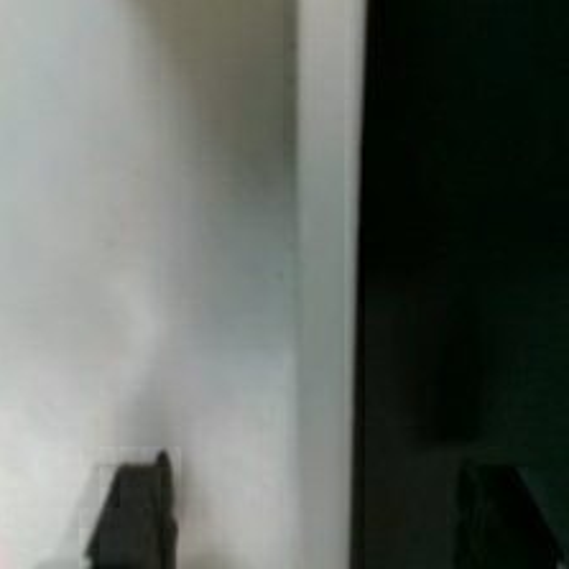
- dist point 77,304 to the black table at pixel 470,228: 8.0 centimetres
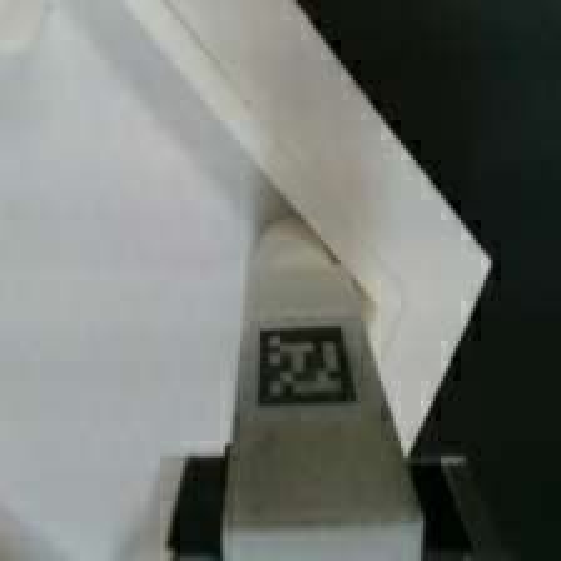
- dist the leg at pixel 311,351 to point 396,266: 5.2 centimetres
